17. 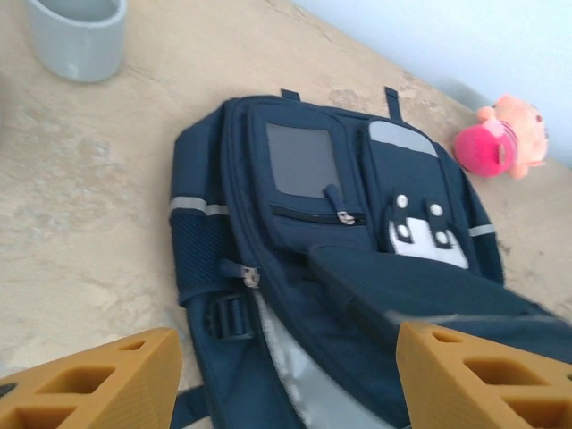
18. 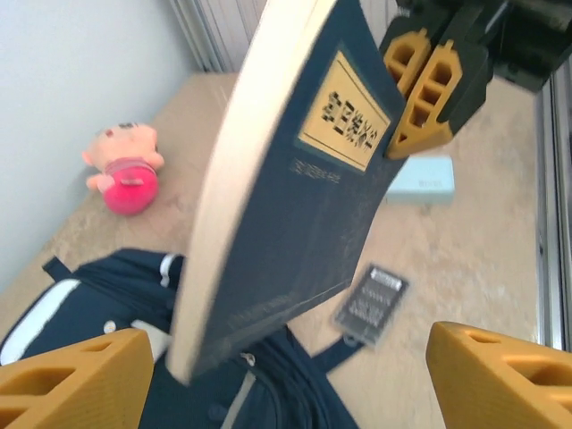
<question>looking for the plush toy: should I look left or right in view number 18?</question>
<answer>Left</answer>
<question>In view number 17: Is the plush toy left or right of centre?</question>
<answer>Right</answer>
